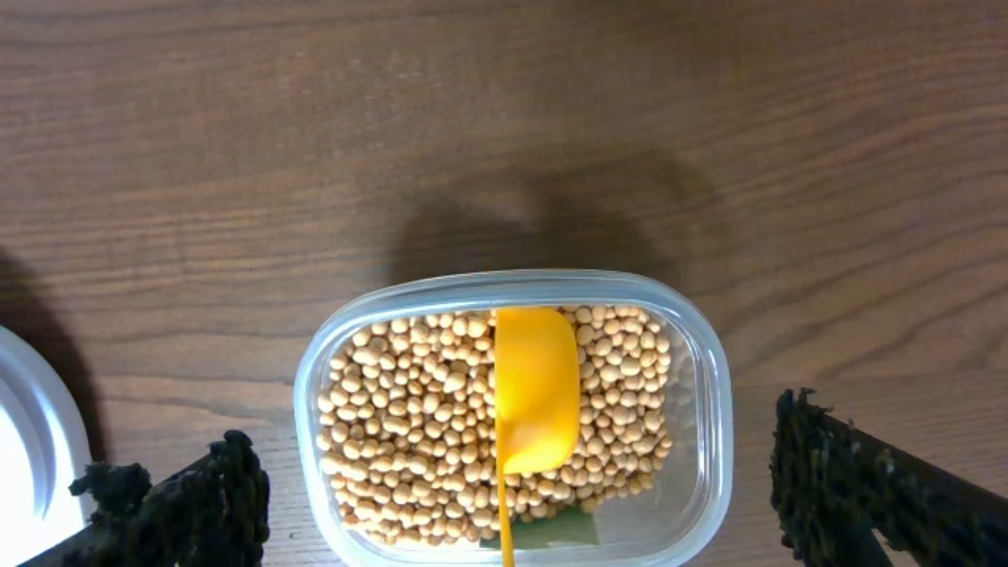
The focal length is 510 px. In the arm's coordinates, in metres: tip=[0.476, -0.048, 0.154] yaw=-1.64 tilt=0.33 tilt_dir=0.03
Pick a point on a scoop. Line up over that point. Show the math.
Scoop: at (537, 394)
Spot straight below the gripper: (509, 345)
Gap right in the image ≈ 0.010 m
Gap up in the image ≈ -0.018 m
Image right, in the arm's axes = (cos(yaw), sin(yaw)) = (cos(-1.64), sin(-1.64)) = (-0.069, -0.998)
Image up, in the arm's axes = (-sin(yaw), cos(yaw)) = (0.998, -0.069)
Move = gap right × image right + gap up × image up = 0.010 × (-0.069, -0.998) + (-0.018) × (0.998, -0.069) = (-0.019, -0.009) m
New position = tip + move = (0.476, -0.048) + (-0.019, -0.009) = (0.457, -0.057) m
Length of the move = √((-0.019)² + (-0.009)²) = 0.021 m
Lined up before the move (within 0.02 m)? 0.021 ≥ 0.02, so no
